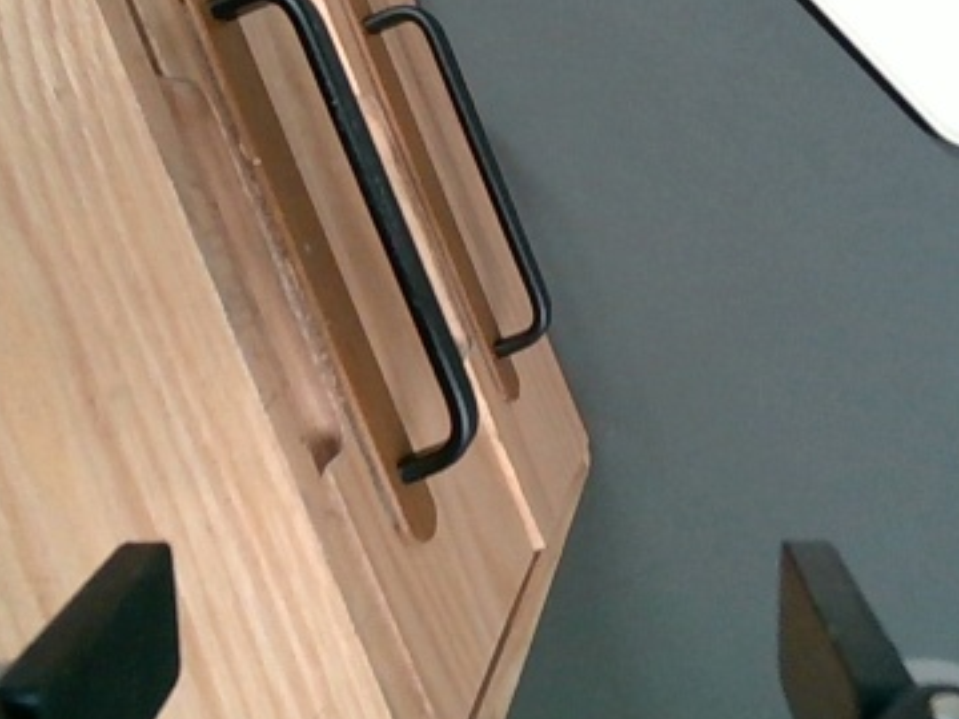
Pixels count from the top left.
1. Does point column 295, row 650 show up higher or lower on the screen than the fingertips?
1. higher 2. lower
2. lower
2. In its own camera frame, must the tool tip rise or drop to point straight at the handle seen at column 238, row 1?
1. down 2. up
2. up
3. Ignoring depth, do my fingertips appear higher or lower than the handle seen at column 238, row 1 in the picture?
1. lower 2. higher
1. lower
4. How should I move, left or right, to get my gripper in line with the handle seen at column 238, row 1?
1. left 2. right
1. left
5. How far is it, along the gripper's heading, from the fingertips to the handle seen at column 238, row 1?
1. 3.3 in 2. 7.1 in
2. 7.1 in
